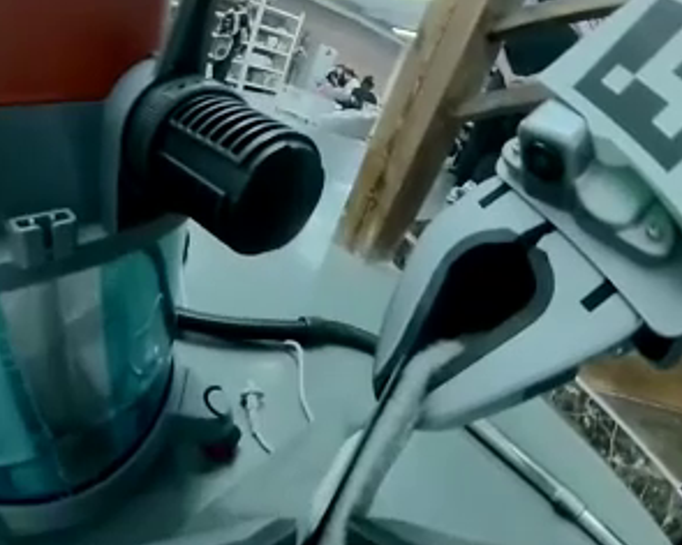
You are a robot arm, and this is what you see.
real distance the surface at (267, 236) to the surface at (440, 40) - 91 centimetres
real distance the surface at (445, 506) to the surface at (546, 211) - 47 centimetres
real distance the surface at (556, 476) to the surface at (132, 155) - 80 centimetres
